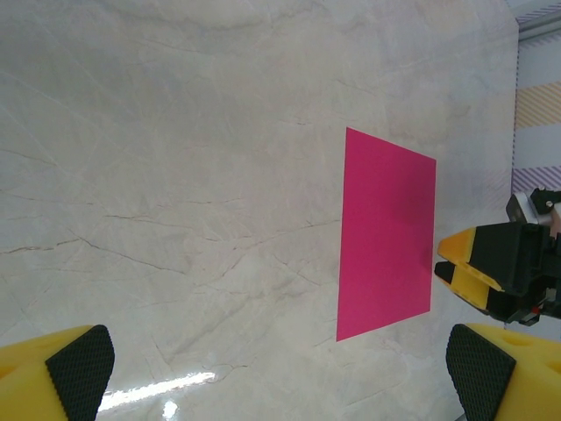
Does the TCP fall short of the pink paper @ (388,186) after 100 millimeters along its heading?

Yes.

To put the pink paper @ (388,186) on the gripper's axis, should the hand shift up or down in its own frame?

Down.

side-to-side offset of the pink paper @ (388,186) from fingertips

Right by 0.117 meters.

